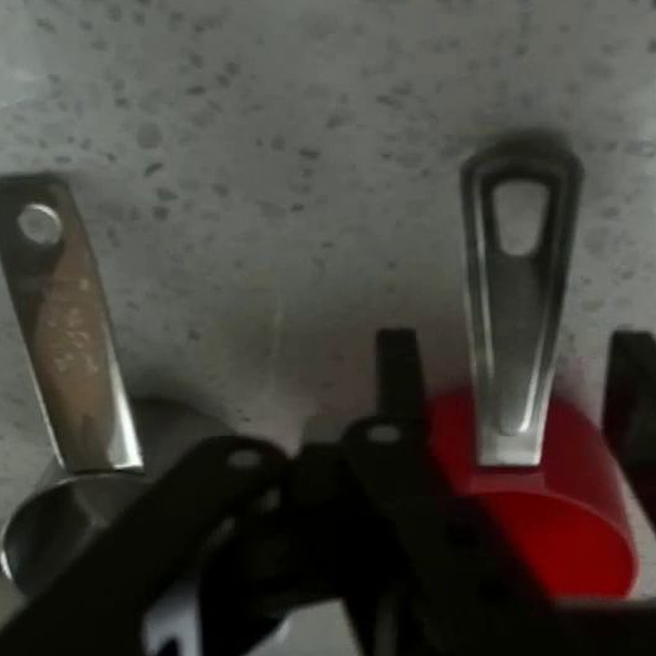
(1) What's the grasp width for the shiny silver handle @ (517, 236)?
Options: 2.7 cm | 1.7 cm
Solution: 1.7 cm
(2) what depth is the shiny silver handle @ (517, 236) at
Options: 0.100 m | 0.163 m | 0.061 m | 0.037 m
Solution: 0.163 m
